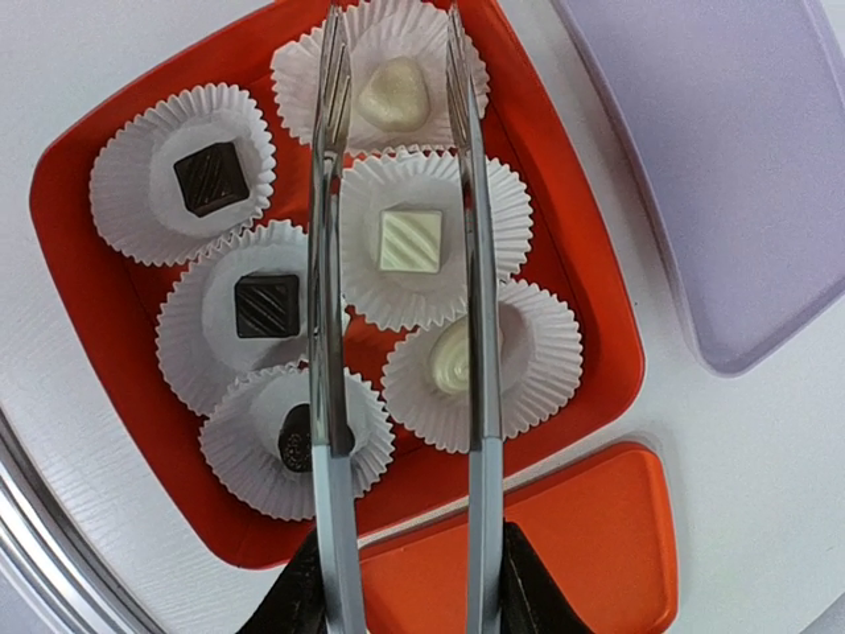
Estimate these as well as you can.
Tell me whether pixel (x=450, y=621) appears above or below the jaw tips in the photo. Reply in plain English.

In the photo, pixel (x=450, y=621) is below the jaw tips.

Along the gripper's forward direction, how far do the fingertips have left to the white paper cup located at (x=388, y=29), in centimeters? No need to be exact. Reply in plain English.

The white paper cup located at (x=388, y=29) is 14 centimeters ahead.

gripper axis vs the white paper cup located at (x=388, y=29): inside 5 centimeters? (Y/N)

N

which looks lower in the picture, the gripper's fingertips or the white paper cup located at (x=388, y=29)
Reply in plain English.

The gripper's fingertips are lower in the picture.

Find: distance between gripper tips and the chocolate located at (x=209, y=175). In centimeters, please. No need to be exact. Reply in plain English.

roughly 16 centimeters

